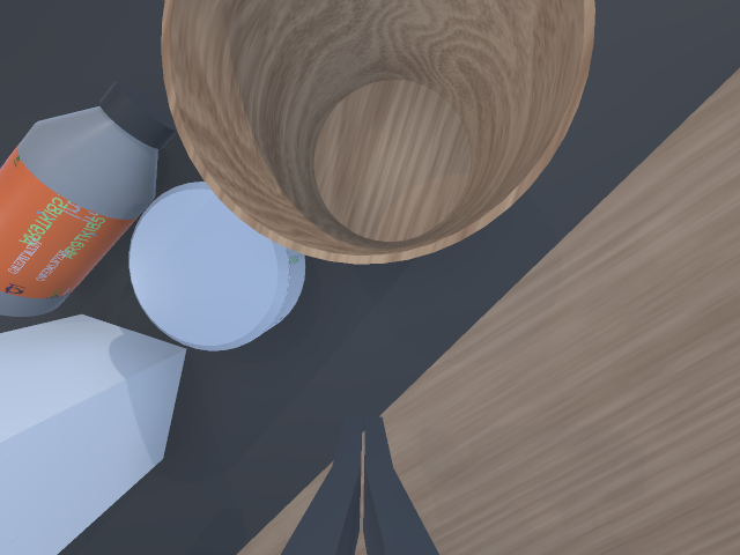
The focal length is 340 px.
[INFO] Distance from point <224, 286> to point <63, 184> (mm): 81
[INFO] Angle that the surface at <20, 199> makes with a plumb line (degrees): 81
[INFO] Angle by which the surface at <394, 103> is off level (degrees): 0
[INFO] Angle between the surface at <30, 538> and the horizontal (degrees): 90
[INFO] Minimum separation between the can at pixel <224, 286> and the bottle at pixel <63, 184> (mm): 8
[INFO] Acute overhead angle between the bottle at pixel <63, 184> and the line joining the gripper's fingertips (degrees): 44
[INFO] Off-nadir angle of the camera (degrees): 9
